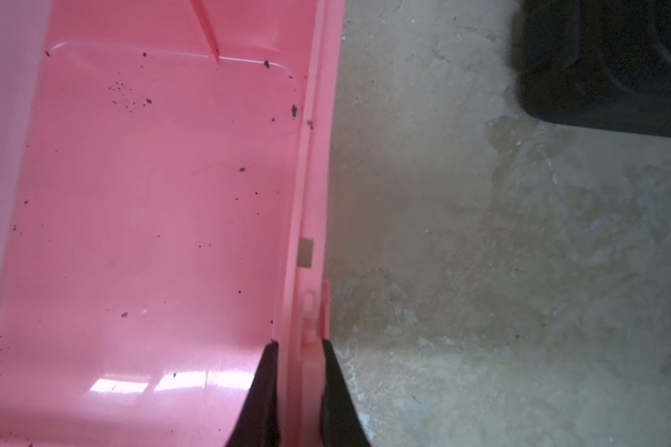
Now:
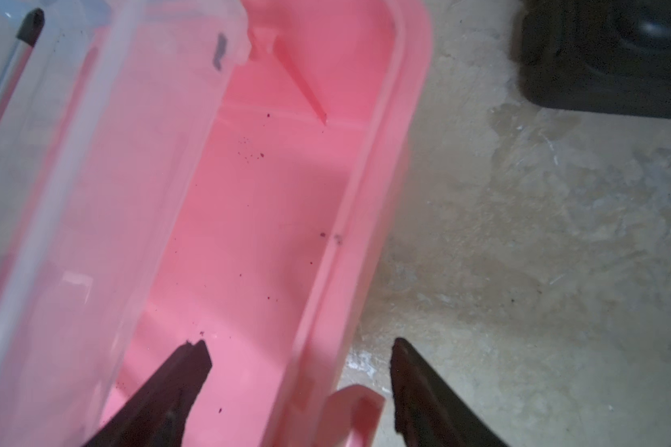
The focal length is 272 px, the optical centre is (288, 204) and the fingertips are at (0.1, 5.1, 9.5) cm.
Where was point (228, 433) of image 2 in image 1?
out of view
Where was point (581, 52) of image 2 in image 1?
[609, 65]
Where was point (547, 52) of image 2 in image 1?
[559, 61]
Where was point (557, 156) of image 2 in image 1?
[556, 175]
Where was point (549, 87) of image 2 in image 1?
[559, 101]
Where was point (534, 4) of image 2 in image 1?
[536, 5]
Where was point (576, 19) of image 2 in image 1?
[604, 26]
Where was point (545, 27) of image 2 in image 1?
[557, 32]
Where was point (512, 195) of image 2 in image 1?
[513, 220]
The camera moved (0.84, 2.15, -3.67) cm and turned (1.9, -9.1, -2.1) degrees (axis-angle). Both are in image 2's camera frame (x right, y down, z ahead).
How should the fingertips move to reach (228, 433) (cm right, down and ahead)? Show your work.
Same point in image 1: out of view, so can't triangulate
Depth ≈ 16.8 cm
Right of the camera ≈ -3.7 cm
Down from the camera ≈ 13.2 cm
Offset = (right, down, depth) − fingertips = (-3.7, 13.2, 16.8) − (0.1, 5.1, 9.5) = (-3.8, 8.1, 7.3) cm
If I closed now, would that point be between the fingertips? no
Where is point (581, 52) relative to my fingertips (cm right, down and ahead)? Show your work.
Same point in image 1: (609, 65)
Lens distortion: small
With the camera's turn undone = (609, 65) rotated by (-1.9, 9.1, 2.1) degrees = (736, 59)
Disparity in x = 736 − 581 = 155 px
Pixels from centre = 736 − 288 = 448 px
Depth = (focal length × move right − pixels from centre × move ahead) / disparity = (272 × 0.84 − 448 × (-3.67)) / 155 = (228.48 − (-1644.16)) / 155 = 1872.64 / 155 = 12.1 cm
Right of the camera ≈ 13.1 cm
Down from the camera ≈ -6.3 cm
Offset = (right, down, depth) − fingertips = (13.1, -6.3, 12.1) − (0.1, 5.1, 9.5) = (13.0, -11.4, 2.6) cm
If I closed now, would that point be between the fingertips? no
